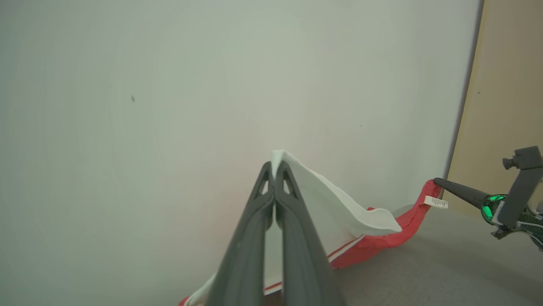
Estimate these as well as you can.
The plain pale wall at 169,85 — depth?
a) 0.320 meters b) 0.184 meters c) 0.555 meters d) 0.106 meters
a

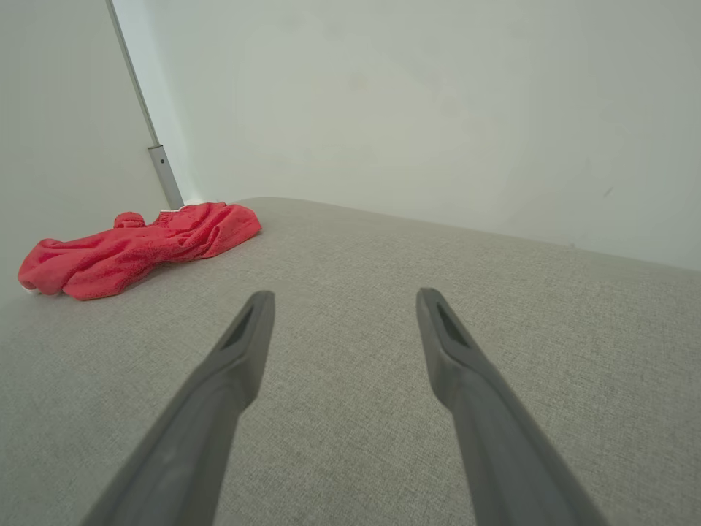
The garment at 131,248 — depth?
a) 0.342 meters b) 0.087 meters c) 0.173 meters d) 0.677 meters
a

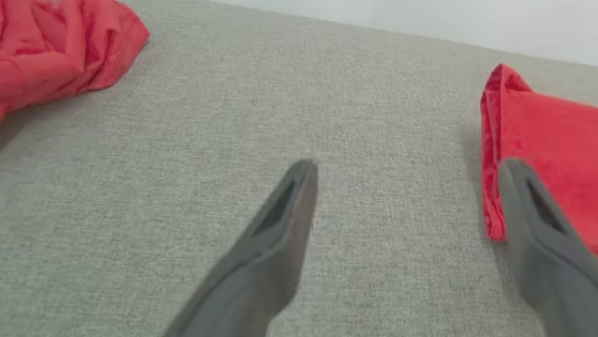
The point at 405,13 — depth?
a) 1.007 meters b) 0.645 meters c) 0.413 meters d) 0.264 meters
b

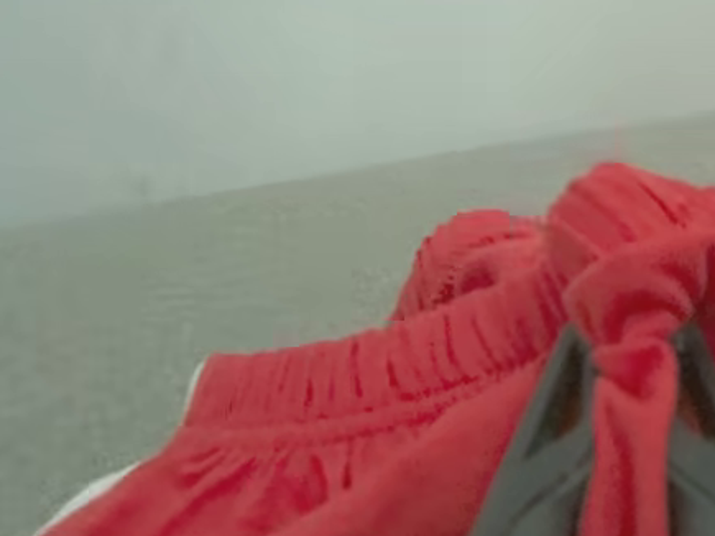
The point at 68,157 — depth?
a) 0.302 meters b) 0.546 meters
b

